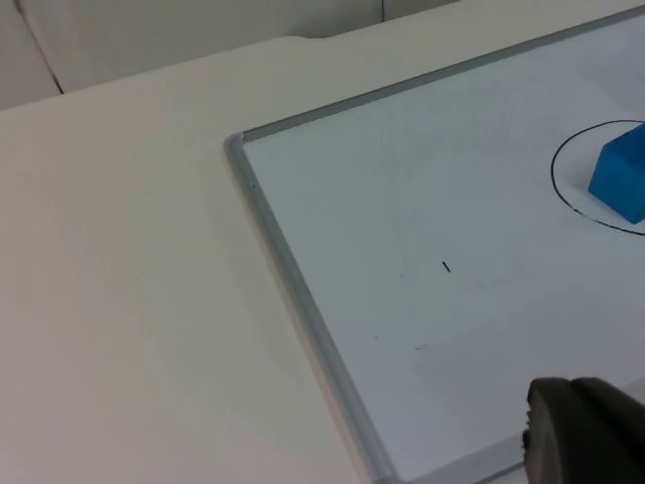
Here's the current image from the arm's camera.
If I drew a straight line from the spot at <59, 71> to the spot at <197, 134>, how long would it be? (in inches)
roughly 7.7 in
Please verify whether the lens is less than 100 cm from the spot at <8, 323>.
yes
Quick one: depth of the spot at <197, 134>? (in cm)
roughly 62.7 cm
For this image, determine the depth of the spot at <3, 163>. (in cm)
roughly 62.5 cm
